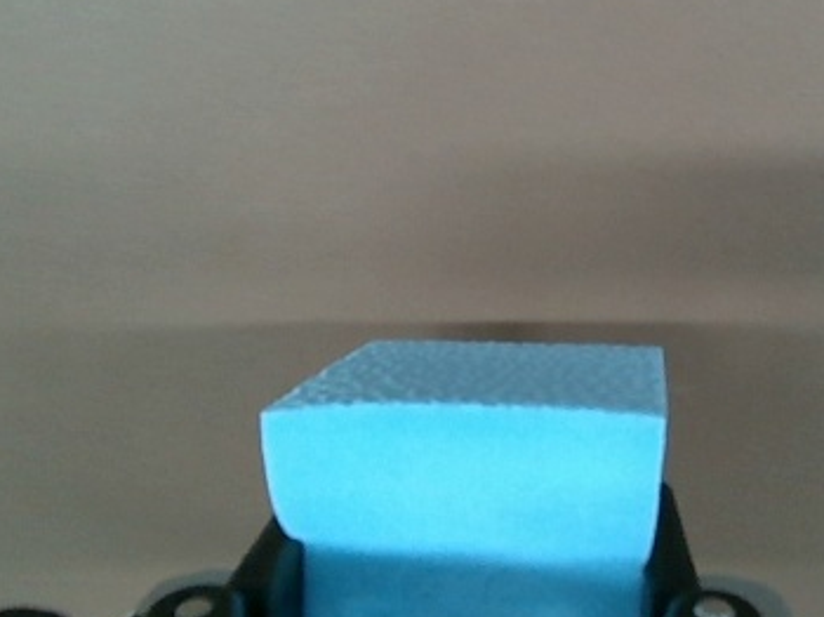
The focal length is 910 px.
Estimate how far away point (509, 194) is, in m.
0.223
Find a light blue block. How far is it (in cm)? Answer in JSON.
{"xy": [464, 488], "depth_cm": 13.0}
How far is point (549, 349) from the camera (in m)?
0.180
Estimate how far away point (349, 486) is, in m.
0.131
